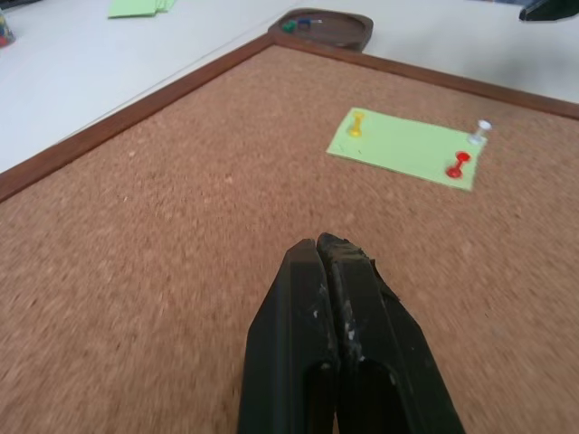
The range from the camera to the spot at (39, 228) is 15.2 cm.
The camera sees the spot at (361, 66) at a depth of 27.0 cm.
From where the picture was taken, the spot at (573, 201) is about 16.7 cm away.
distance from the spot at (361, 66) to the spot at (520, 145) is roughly 12.9 cm
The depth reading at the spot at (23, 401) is 10.4 cm.
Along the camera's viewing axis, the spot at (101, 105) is 25.9 cm out.
